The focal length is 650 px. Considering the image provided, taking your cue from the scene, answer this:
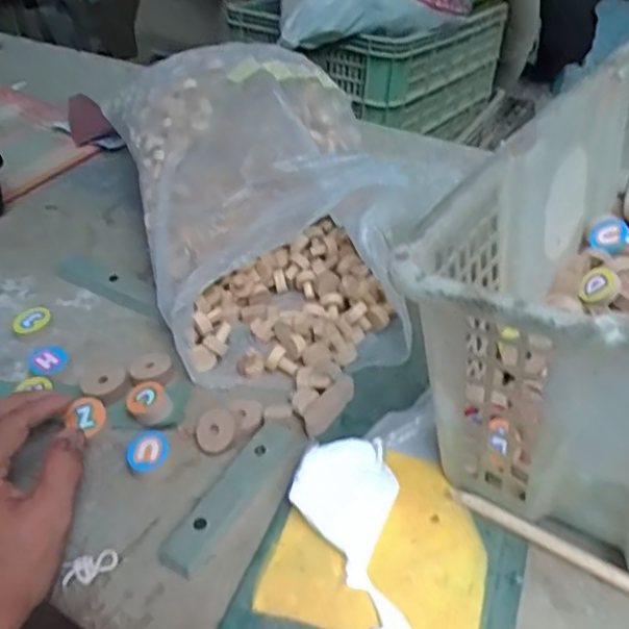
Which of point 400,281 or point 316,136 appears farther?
point 316,136

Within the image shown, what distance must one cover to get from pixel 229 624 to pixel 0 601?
5.00 inches

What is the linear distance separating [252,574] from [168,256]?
0.831 feet

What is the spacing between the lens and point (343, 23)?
118.3cm

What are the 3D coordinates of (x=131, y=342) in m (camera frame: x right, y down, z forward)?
(-0.148, 0.022, 0.528)

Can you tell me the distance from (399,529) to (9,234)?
1.767 ft

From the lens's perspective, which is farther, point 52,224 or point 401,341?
point 52,224

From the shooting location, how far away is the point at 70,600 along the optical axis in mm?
370

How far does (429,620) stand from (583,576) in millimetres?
91

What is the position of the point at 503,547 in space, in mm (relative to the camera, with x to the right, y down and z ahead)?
(109, 134, 374)

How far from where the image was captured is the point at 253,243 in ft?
1.52

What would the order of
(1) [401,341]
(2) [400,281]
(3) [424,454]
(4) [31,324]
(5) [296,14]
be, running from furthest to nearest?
1. (5) [296,14]
2. (4) [31,324]
3. (1) [401,341]
4. (3) [424,454]
5. (2) [400,281]

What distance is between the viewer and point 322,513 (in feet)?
1.25

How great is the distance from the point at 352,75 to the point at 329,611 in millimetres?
1056

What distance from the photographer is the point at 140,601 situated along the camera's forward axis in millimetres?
367

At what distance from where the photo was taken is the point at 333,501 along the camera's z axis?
386 mm

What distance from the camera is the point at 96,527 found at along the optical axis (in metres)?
0.41

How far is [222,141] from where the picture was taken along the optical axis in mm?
536

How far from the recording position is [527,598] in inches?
13.92

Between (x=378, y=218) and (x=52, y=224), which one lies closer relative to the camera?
(x=378, y=218)

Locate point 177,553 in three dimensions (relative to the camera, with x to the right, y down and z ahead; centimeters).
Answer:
(-8.0, 13.9, 37.8)

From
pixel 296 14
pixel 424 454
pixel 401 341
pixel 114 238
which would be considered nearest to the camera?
pixel 424 454

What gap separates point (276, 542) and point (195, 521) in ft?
0.16
